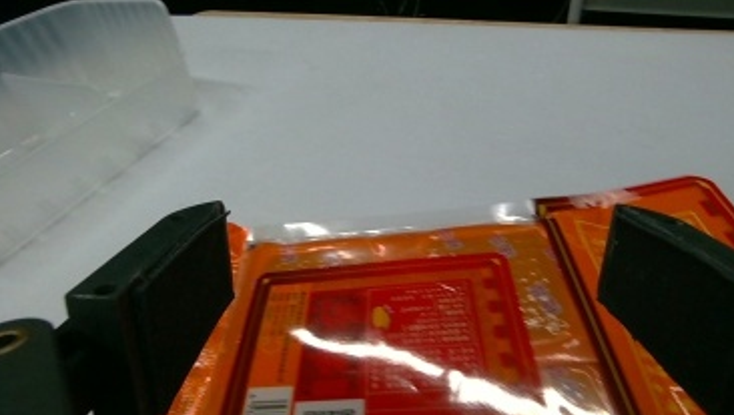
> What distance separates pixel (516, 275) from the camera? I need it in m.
Roughly 0.183 meters.
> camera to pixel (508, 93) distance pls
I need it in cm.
It's roughly 33.6 centimeters from the lens.
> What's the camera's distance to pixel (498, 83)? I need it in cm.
The camera is 34.9 centimeters from pixel (498, 83).
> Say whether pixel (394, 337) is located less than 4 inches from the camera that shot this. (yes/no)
No
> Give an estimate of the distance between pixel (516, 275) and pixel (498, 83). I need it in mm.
Close to 215 millimeters.
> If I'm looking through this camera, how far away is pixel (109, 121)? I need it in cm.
Pixel (109, 121) sits about 31.2 centimeters away.
